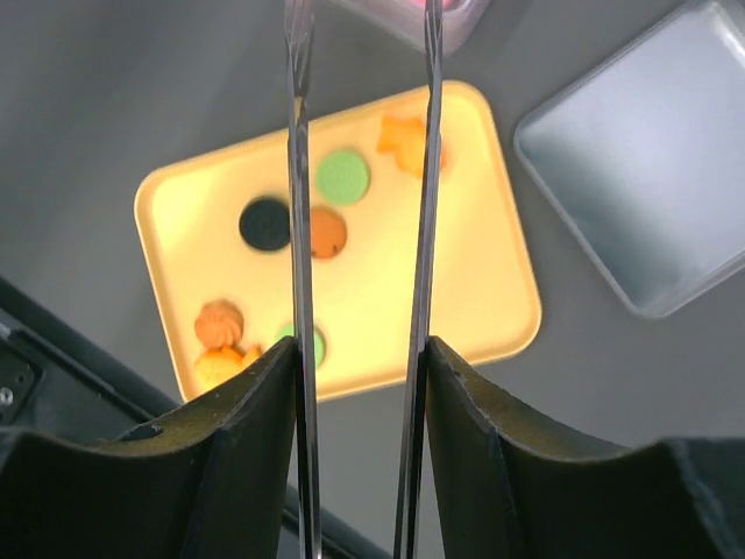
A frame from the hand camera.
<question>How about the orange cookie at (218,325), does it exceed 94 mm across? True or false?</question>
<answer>false</answer>
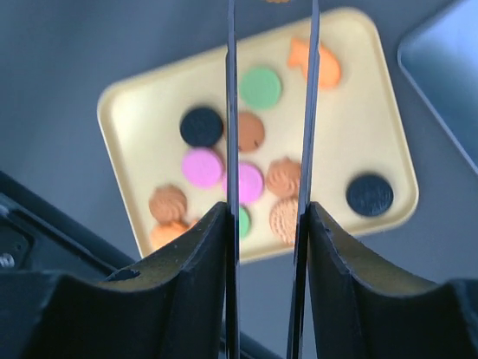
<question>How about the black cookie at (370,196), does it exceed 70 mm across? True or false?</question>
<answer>false</answer>
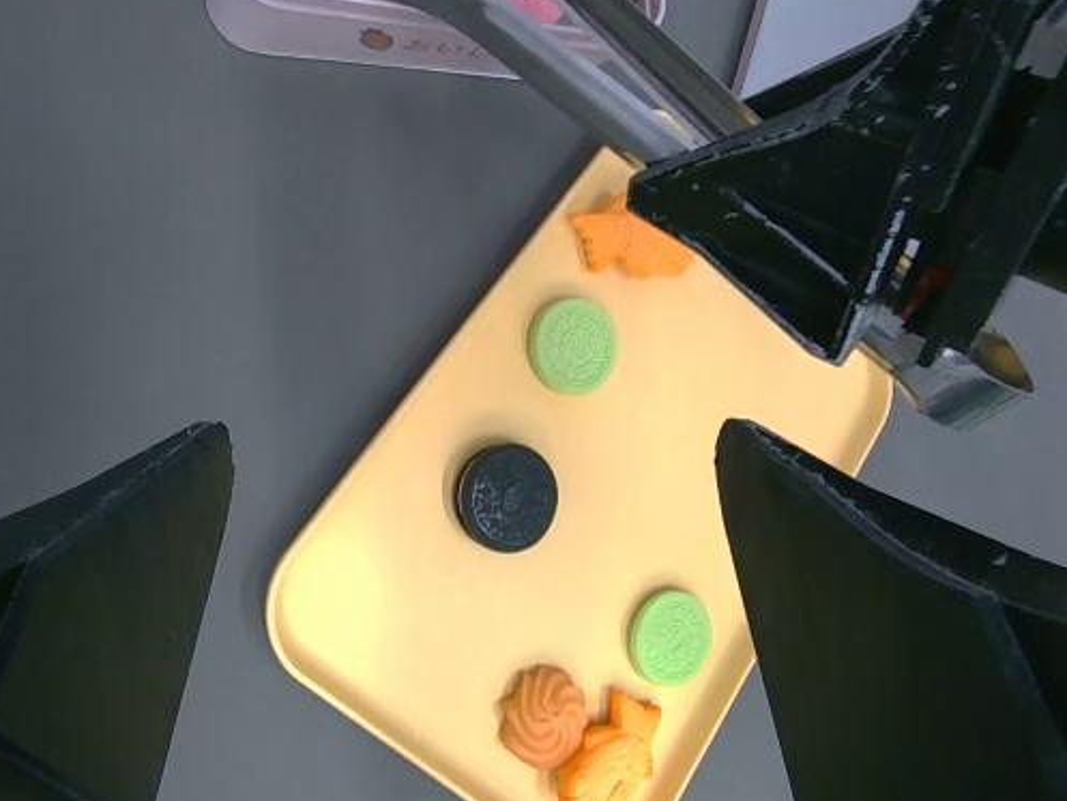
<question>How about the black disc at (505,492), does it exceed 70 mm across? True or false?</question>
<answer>false</answer>
